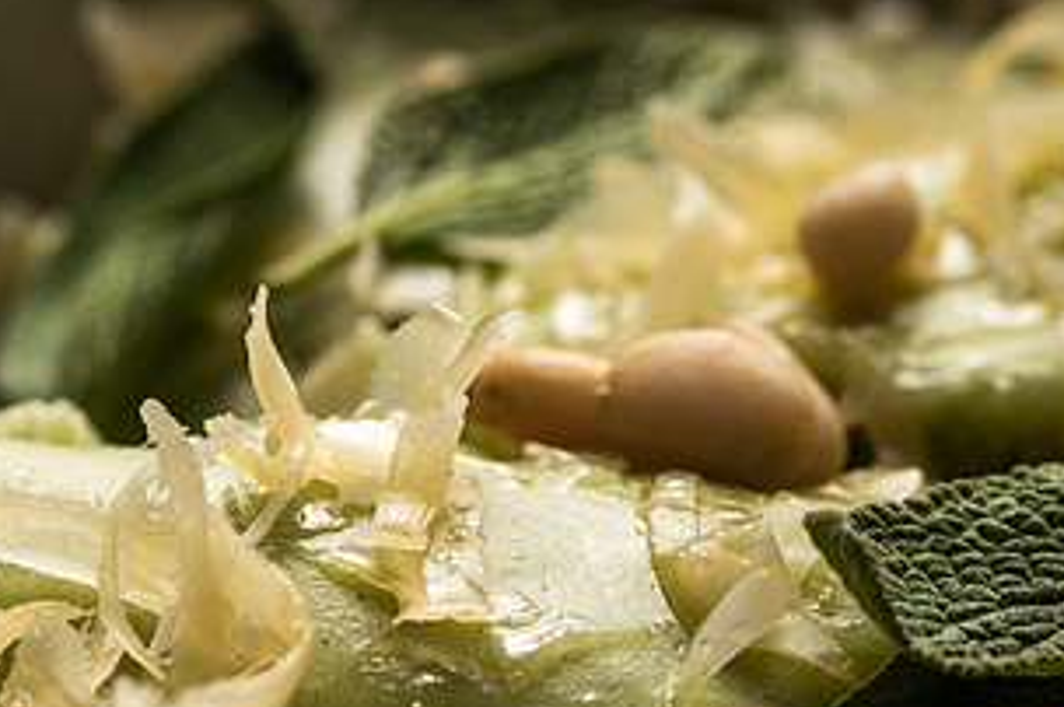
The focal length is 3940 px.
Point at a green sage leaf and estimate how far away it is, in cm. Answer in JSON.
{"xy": [533, 127], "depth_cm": 24.3}
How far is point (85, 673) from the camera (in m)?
0.179
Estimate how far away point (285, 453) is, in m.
0.189
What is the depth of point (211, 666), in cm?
17.9
